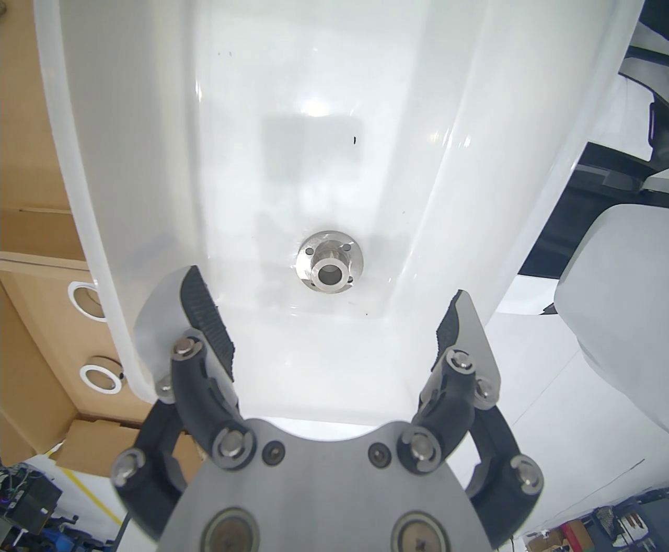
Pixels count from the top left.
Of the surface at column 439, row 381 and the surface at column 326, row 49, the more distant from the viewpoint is the surface at column 326, row 49.
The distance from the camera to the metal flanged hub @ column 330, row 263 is 18.9 cm.
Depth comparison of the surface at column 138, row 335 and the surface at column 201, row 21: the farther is the surface at column 201, row 21.
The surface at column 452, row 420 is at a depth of 6.8 cm.
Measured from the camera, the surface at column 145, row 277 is 14.5 cm away.
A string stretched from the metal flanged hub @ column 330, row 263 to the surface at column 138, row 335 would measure 12.8 cm.
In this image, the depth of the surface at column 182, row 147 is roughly 16.8 cm.
